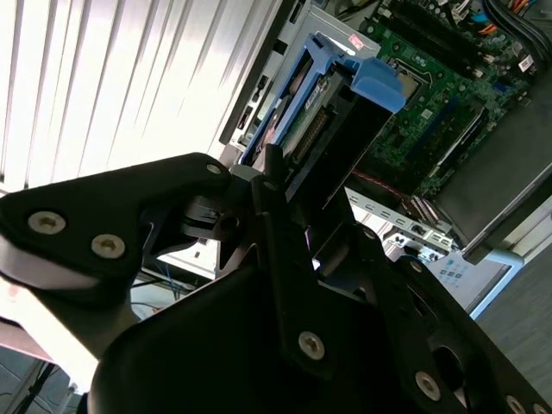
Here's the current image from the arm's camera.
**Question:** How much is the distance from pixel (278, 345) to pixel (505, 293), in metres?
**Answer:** about 2.278 metres

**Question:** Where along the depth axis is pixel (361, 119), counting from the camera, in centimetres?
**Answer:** about 12.4 centimetres

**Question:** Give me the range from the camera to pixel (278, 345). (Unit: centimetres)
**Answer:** about 6.7 centimetres

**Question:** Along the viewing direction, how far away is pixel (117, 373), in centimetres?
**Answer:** about 5.5 centimetres

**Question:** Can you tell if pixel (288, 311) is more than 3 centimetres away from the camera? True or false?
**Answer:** true

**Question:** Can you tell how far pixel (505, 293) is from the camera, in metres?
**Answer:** about 1.887 metres

